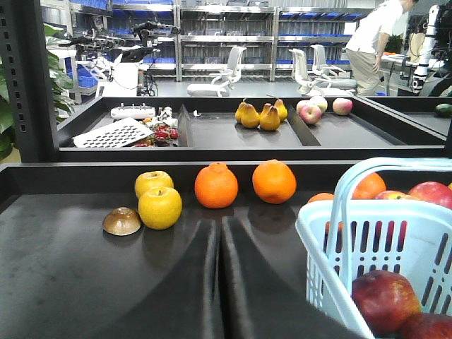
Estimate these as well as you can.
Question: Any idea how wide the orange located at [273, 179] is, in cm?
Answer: It's about 8.8 centimetres across.

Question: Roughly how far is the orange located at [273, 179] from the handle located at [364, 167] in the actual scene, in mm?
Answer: About 415 millimetres.

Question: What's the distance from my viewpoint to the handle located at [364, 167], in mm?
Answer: About 307 millimetres from the camera.

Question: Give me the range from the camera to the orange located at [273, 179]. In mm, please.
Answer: The camera is 720 millimetres from the orange located at [273, 179].

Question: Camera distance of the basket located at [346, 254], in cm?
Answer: It's roughly 32.8 centimetres from the lens.

